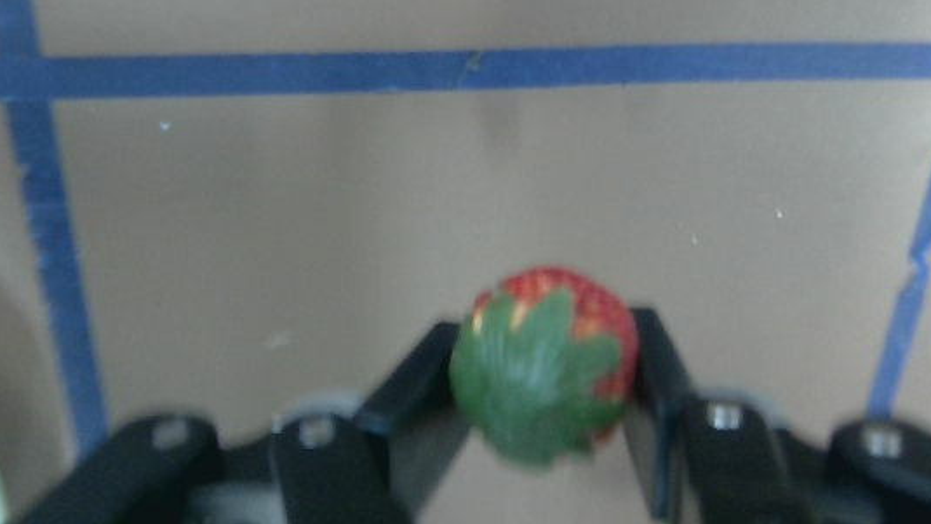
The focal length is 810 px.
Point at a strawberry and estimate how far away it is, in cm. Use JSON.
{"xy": [542, 371], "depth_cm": 12.4}
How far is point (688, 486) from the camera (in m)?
0.10
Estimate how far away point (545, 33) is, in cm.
19.5
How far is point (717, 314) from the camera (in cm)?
23.7
